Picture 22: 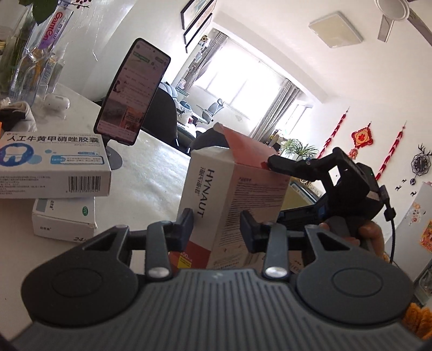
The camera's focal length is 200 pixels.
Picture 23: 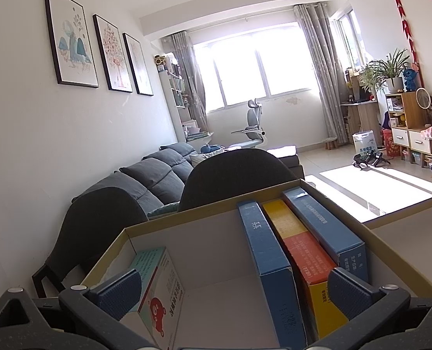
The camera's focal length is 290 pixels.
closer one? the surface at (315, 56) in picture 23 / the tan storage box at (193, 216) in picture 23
The tan storage box at (193, 216) in picture 23
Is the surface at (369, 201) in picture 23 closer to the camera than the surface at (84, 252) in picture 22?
No
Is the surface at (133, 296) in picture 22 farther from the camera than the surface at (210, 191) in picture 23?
No
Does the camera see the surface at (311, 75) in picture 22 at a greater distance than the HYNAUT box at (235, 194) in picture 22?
Yes
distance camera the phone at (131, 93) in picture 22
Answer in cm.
~27.3 centimetres
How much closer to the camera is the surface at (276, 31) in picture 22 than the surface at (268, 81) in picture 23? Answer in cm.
169.7 centimetres
